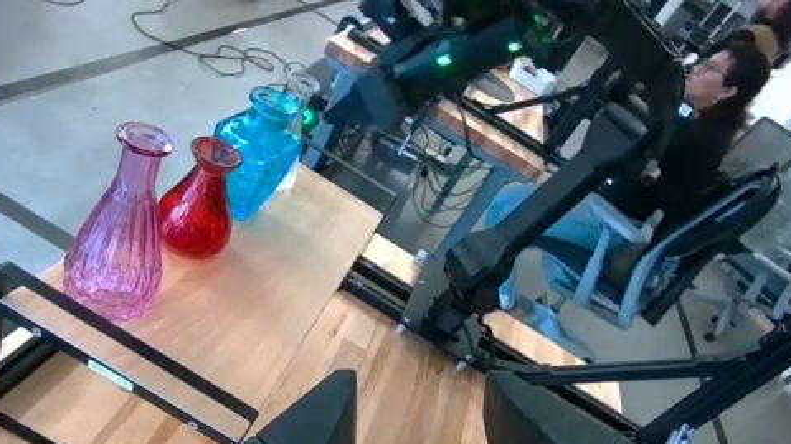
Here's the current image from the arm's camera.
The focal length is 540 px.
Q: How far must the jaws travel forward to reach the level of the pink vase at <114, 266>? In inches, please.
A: 10.9 inches
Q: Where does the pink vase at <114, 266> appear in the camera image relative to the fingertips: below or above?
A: Above
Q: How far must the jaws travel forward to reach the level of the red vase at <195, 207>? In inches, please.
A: 14.6 inches
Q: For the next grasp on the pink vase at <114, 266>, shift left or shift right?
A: Left
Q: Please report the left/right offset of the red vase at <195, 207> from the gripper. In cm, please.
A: Left 17.3 centimeters
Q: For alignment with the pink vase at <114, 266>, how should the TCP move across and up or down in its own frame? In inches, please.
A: Left 8.0 inches, down 2.1 inches
